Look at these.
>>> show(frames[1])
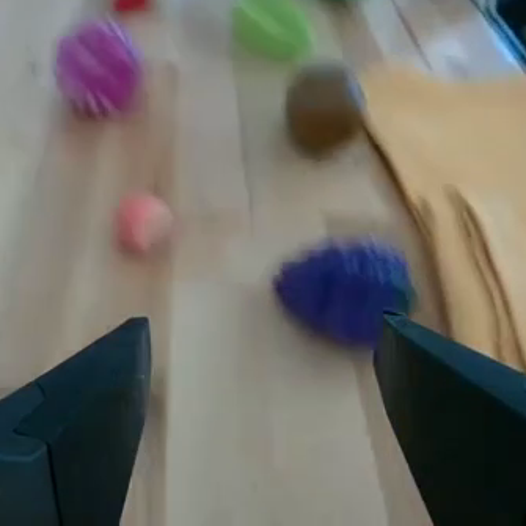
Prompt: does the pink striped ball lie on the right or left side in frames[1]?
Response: Left.

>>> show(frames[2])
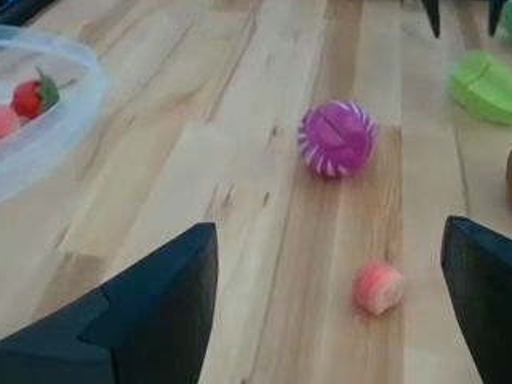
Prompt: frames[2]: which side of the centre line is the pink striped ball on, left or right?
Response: Right.

